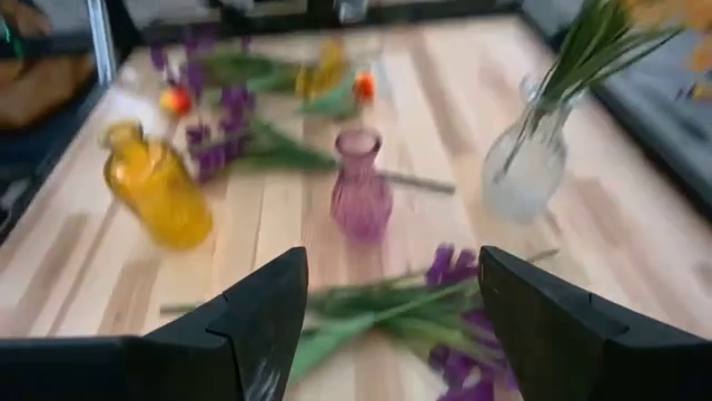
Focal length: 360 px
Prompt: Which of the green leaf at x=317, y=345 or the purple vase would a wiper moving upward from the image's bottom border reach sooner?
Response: the green leaf

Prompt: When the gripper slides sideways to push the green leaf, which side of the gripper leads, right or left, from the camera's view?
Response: left

